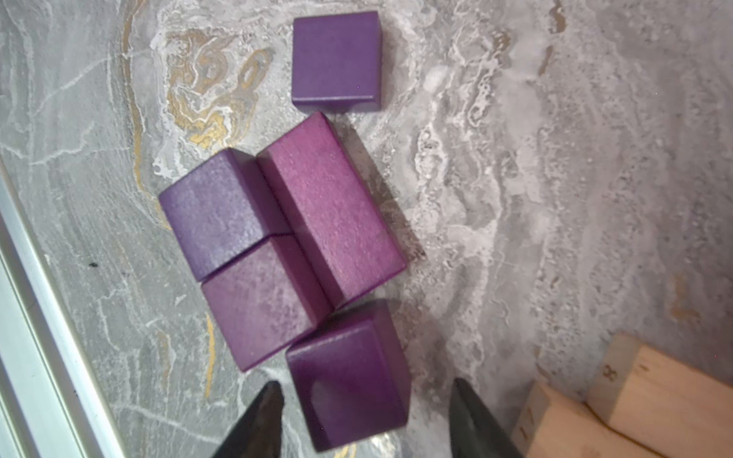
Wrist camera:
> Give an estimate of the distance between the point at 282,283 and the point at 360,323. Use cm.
2.6 cm
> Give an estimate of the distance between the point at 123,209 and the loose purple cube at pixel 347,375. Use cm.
12.0 cm
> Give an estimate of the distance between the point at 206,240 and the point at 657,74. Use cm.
15.7 cm
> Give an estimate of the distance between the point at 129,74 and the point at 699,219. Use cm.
22.3 cm
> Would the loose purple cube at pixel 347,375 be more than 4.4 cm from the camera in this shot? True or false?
true
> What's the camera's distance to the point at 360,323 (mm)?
103 mm
